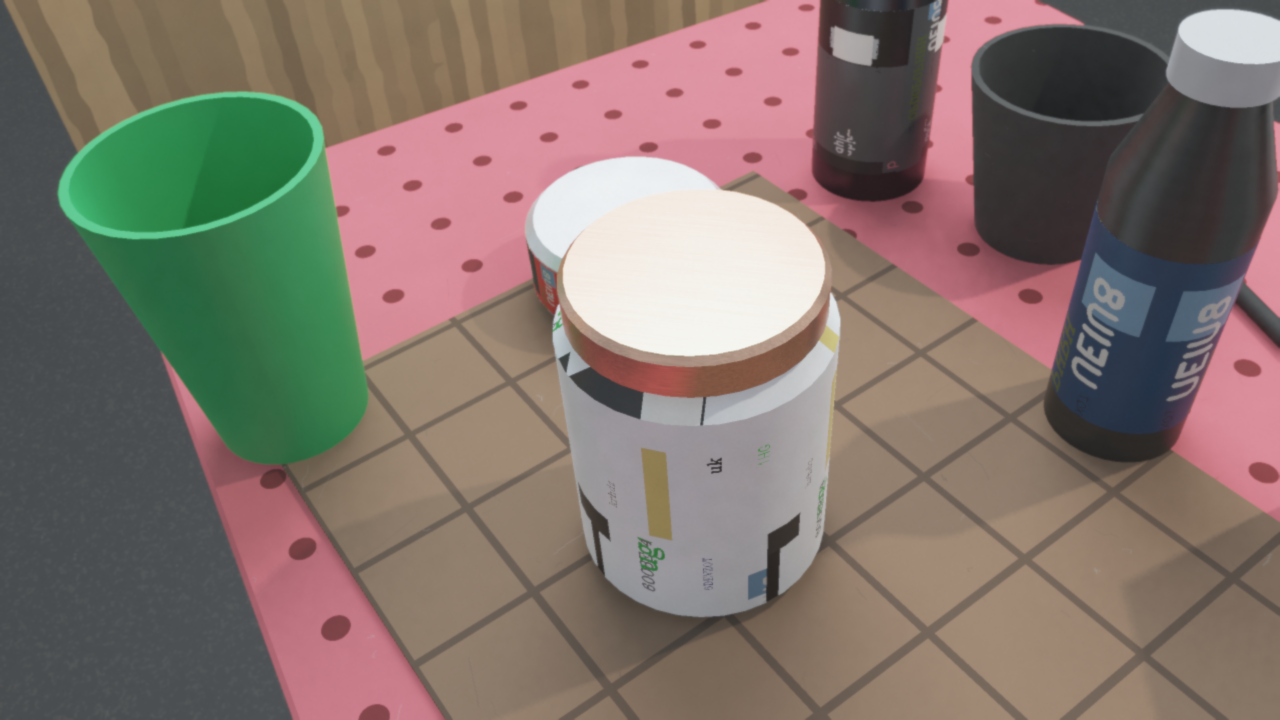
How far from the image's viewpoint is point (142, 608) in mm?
1213

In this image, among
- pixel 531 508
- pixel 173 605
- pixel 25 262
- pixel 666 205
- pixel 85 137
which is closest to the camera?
pixel 666 205

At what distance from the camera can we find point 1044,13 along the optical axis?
0.622m

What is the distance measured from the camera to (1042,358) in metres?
0.427

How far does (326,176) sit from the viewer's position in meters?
0.357

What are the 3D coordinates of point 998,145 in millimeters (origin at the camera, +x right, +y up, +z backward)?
(141, 84, -435)

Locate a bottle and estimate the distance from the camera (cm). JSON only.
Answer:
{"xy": [1170, 243], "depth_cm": 32.1}

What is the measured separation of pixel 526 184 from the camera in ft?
1.751

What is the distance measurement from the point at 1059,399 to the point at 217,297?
284mm

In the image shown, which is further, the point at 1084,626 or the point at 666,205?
the point at 1084,626

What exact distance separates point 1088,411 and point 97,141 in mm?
343

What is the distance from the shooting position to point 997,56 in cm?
45.9

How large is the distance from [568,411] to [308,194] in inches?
4.32

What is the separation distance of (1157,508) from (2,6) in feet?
8.648

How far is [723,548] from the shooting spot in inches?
12.58

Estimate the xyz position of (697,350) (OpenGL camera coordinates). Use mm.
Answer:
(14, 2, -274)

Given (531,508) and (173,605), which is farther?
(173,605)

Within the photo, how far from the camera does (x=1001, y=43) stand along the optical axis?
18.00 inches
